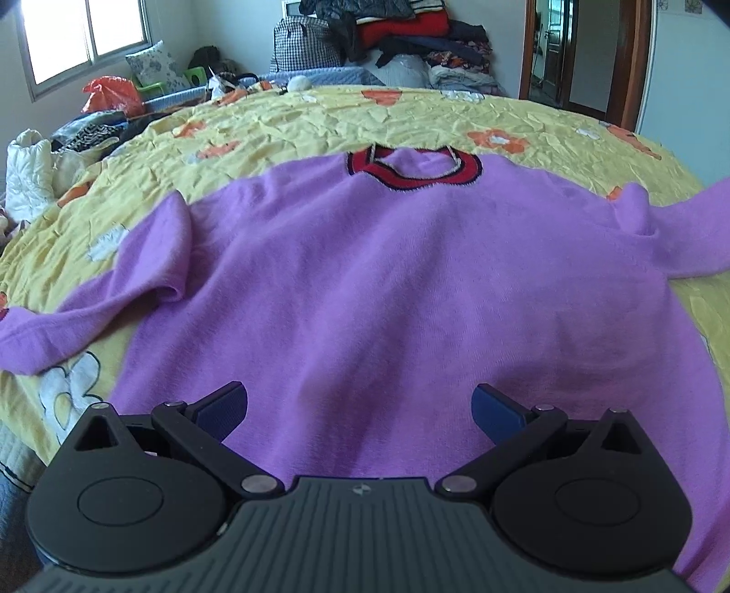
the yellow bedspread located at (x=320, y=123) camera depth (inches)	20.0
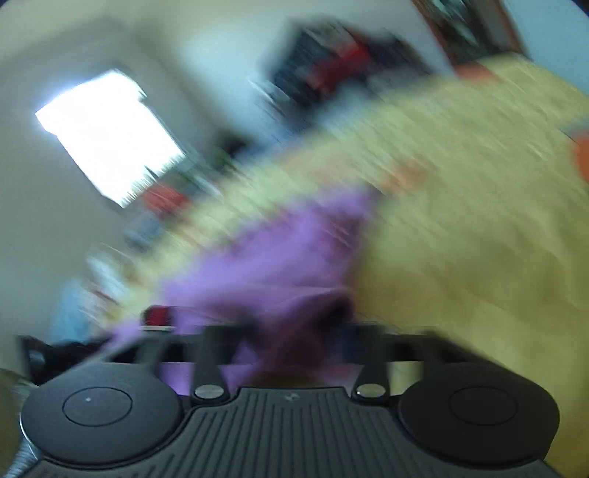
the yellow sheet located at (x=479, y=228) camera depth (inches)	7.4
